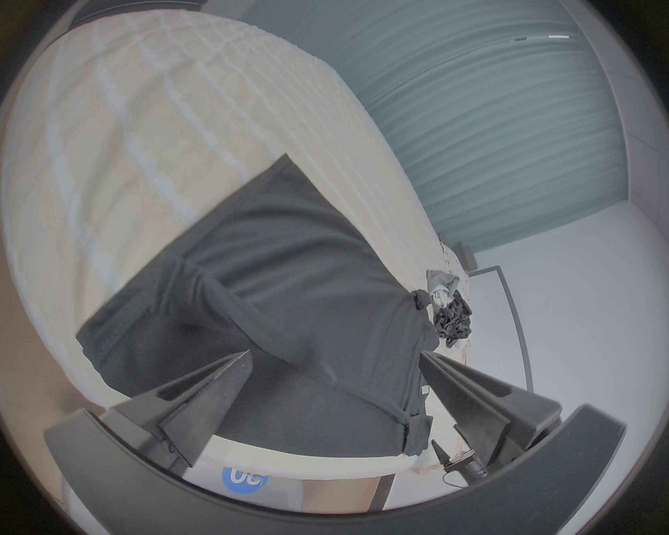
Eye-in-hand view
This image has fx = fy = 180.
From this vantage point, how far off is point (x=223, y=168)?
157 mm

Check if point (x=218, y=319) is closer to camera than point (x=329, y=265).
Yes

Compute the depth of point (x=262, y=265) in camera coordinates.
160 mm

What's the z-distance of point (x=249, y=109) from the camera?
201 mm

